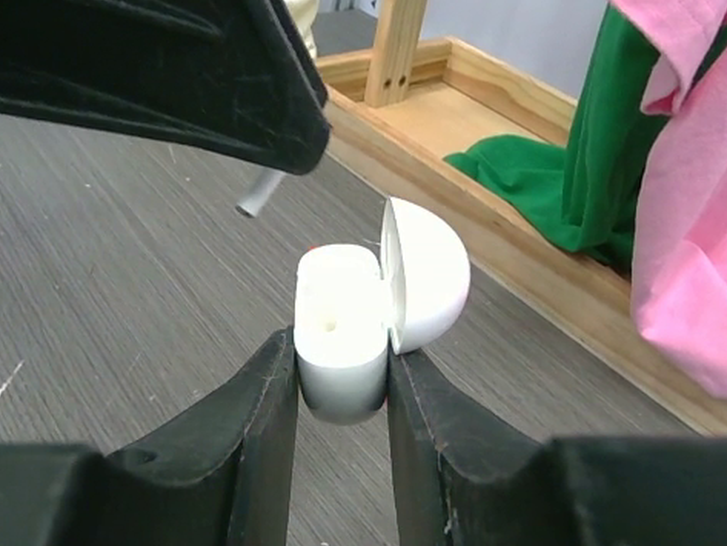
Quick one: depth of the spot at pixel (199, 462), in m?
Estimated at 0.072 m.

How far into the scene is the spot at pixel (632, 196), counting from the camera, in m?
The spot at pixel (632, 196) sits about 0.376 m away.

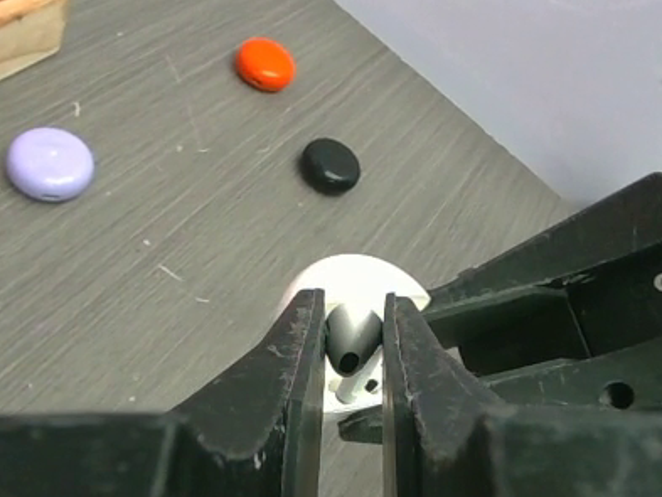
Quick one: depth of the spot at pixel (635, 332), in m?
Estimated at 0.210 m.

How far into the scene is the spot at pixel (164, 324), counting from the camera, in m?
The spot at pixel (164, 324) sits about 0.395 m away.

